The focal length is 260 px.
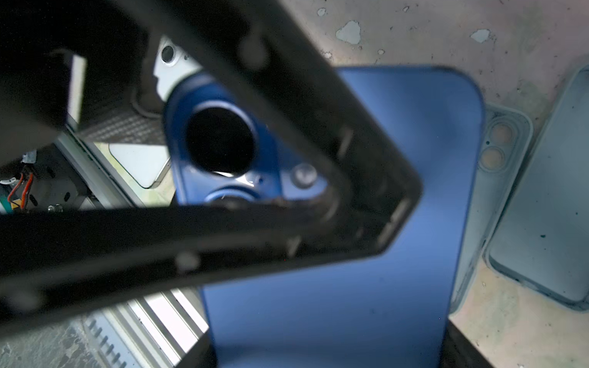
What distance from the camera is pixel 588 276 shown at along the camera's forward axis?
157mm

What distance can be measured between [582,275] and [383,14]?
23.4 centimetres

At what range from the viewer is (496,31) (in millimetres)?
176

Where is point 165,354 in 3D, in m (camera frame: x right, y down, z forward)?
(-0.128, 0.162, 0.283)

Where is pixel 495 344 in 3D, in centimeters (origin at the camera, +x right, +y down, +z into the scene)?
(15.1, 11.3, 17.8)

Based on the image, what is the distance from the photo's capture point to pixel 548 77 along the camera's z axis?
165 mm

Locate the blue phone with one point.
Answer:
(343, 316)

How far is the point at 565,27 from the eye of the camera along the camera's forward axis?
160 mm

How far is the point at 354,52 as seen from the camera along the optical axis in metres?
0.21

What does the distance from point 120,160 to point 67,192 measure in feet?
0.26

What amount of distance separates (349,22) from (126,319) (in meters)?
0.35

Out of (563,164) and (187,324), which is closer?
(563,164)

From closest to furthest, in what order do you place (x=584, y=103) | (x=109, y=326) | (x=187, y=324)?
(x=584, y=103) → (x=187, y=324) → (x=109, y=326)

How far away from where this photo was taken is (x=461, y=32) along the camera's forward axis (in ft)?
0.60

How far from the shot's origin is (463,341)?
7.3cm

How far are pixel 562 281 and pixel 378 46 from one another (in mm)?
213

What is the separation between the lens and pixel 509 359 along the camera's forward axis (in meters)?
0.17

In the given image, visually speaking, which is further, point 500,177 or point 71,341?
point 71,341
